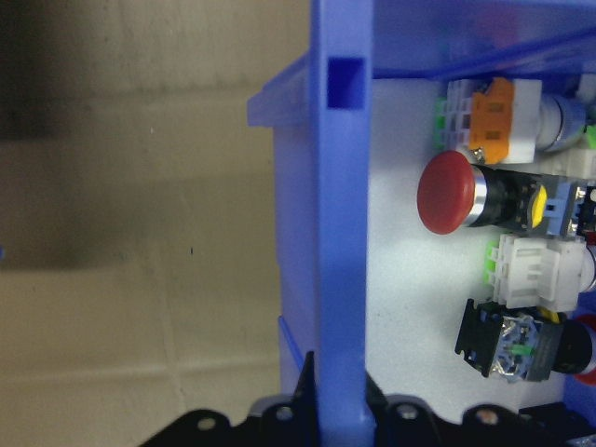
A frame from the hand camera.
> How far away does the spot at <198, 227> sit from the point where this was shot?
It's 35.8 cm away.
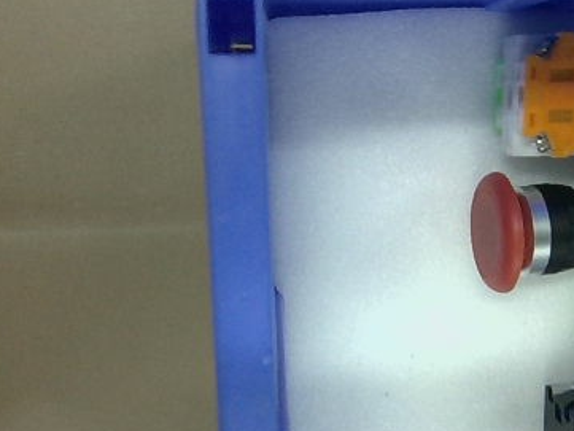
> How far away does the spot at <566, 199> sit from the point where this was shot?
It's 22.1 cm away.
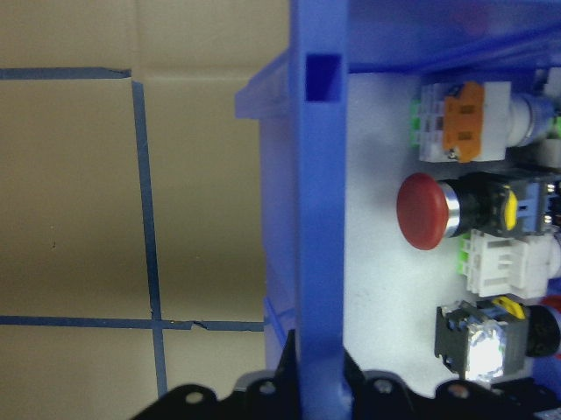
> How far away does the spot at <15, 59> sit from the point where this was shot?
It's 35.9 cm away.
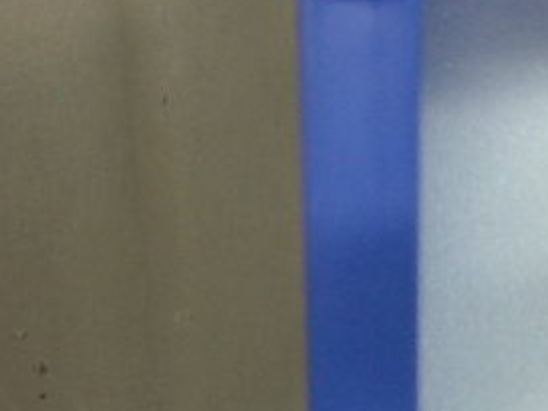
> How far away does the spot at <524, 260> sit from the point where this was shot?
It's 20.5 cm away.
